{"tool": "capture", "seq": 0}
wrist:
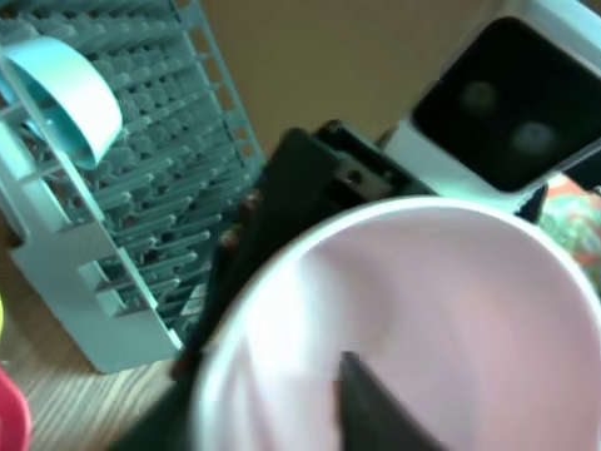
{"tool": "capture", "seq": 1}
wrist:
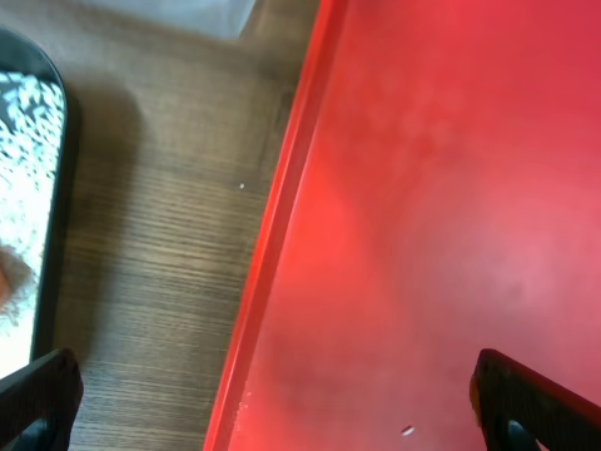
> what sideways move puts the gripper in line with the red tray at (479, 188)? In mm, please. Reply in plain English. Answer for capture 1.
That's 106 mm to the right.
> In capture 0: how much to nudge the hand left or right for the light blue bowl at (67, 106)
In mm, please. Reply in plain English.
Around 159 mm to the left.
